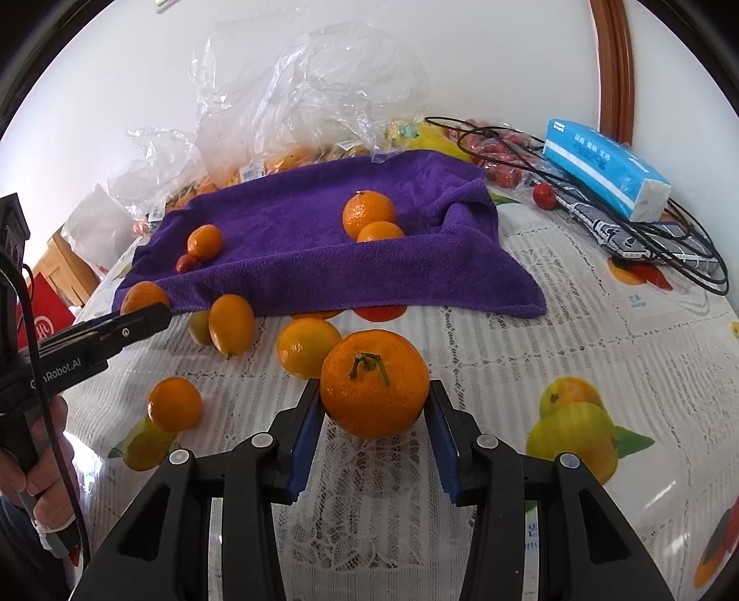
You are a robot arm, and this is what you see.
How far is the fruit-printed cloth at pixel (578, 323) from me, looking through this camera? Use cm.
14.4
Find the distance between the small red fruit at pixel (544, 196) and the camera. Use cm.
23.4
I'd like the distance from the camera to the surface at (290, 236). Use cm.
25.5
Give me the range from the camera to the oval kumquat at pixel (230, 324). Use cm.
15.8
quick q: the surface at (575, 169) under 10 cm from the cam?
No
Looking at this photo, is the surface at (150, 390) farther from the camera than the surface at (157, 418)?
Yes
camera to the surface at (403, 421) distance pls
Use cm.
9.9
